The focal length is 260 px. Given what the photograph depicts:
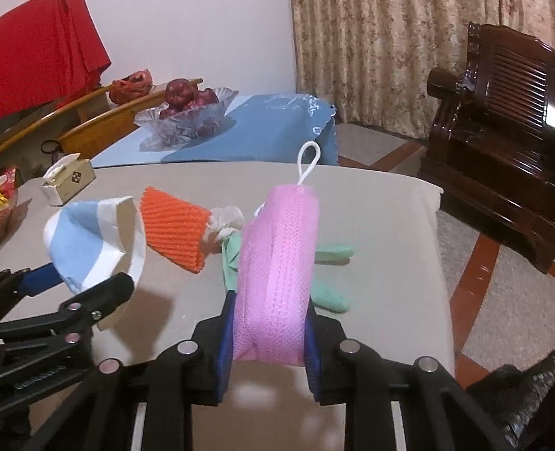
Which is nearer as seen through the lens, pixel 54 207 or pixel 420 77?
pixel 54 207

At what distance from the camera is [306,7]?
1.707 metres

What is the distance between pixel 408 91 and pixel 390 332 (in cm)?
198.7

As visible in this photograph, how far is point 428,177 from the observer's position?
103.9 centimetres

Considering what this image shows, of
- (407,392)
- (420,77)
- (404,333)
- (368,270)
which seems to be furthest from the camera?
(420,77)

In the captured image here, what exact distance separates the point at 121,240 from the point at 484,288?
40.53 inches

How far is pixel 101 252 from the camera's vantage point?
139 mm

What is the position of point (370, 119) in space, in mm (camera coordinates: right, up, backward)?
(769, 875, -1956)

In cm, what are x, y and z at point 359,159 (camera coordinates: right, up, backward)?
(49.5, 39.6, -150.9)

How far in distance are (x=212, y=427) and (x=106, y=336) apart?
0.137 meters

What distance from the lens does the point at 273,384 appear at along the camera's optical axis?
0.537ft

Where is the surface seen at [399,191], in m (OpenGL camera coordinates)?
(0.169, 0.047, -0.335)

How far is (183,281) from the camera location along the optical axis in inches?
9.78

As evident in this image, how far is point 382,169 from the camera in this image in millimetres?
1388

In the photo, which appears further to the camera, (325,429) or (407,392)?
(325,429)

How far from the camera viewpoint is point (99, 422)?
39 millimetres

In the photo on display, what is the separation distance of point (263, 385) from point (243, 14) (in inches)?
89.43

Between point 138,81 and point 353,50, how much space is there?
1591 mm

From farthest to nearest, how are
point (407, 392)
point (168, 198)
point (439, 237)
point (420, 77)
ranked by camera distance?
point (420, 77) → point (439, 237) → point (168, 198) → point (407, 392)

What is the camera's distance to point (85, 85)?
2.763 feet

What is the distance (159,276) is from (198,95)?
483mm

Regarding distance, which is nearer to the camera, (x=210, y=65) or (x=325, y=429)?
(x=325, y=429)

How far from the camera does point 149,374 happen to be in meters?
0.064
